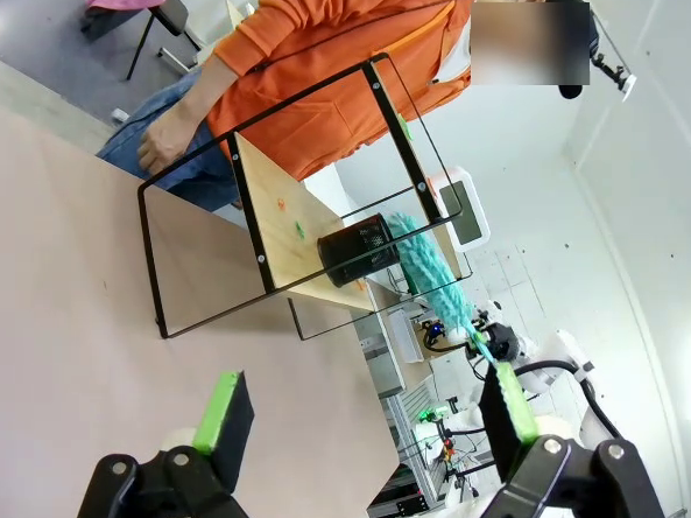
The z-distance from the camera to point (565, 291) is 321.7 centimetres.
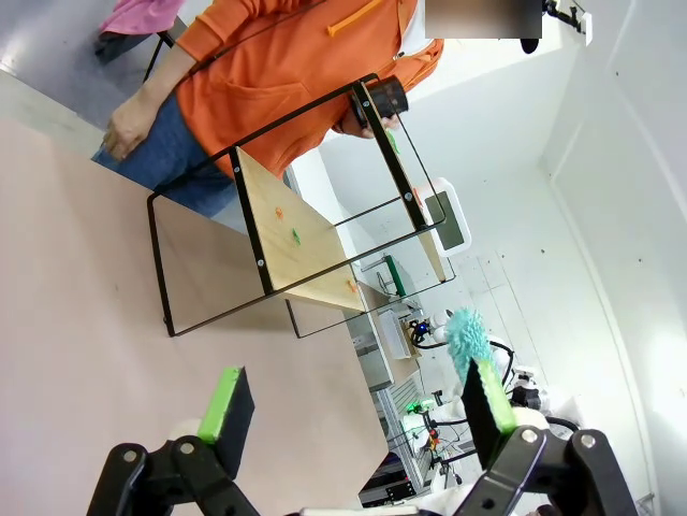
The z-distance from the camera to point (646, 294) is 224.6 centimetres.
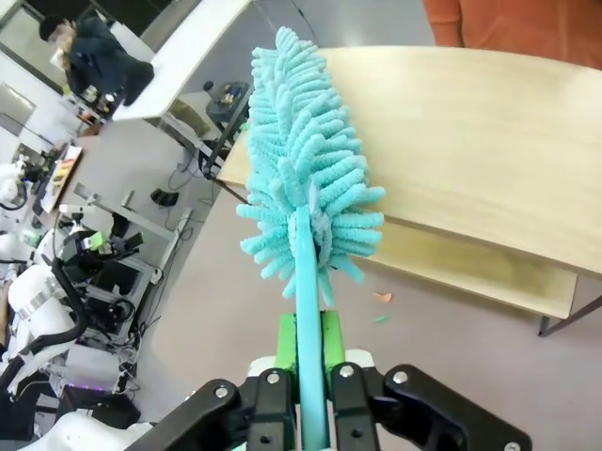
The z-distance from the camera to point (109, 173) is 315.9 centimetres.
